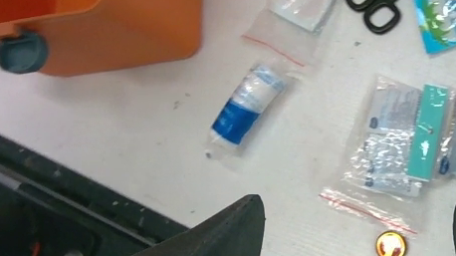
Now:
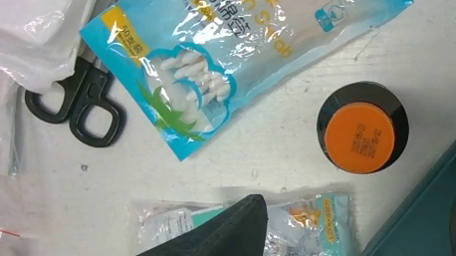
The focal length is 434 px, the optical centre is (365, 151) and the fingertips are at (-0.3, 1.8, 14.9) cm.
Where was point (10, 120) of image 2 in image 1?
[330, 0]
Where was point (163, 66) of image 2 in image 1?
out of view
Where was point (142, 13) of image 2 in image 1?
out of view
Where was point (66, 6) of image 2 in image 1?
out of view
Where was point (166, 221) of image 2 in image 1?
[397, 92]
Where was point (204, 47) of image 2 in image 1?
out of view
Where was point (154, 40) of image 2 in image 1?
out of view
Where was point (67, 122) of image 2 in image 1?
[363, 11]
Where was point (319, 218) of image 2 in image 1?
out of view
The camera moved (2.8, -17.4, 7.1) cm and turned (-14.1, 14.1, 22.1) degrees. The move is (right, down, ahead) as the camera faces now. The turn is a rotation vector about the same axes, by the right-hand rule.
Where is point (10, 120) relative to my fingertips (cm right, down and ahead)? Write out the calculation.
In image 1: (330, 0)
Lens distortion: small
Without the rotation = (330, 0) rotated by (14.1, -14.1, -22.1) degrees = (118, -95)
Shift in y = -95 - 120 = -215 px
Pixels from centre = -95 - 151 = -246 px
Depth = (focal length * move down - pixels from centre * move ahead) / shift = (434 * (-17.4) - (-246) * 7.1) / (-215) = (-7551.6 - (-1746.6)) / (-215) = -5805 / (-215) = 27.0 cm
Right of the camera ≈ -22.5 cm
Down from the camera ≈ -2.0 cm
From the fingertips = (right, down, depth) - fingertips = (-22.5, -2.0, 27.0) - (-0.3, 1.8, 14.9) = (-22.2, -3.8, 12.1) cm
Between the fingers? no
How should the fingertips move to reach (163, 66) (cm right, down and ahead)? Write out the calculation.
In image 1: out of view, so can't triangulate
Depth ≈ 25.1 cm
Right of the camera = (x - centre x) * depth / focal length = (163 - 365) * 25.1 / 434 = -11.7 cm
Down from the camera = (y - centre y) * depth / focal length = (66 - 151) * 25.1 / 434 = -4.9 cm
From the fingertips = (right, down, depth) - fingertips = (-11.7, -4.9, 25.1) - (-0.3, 1.8, 14.9) = (-11.4, -6.7, 10.2) cm
Between the fingers? no
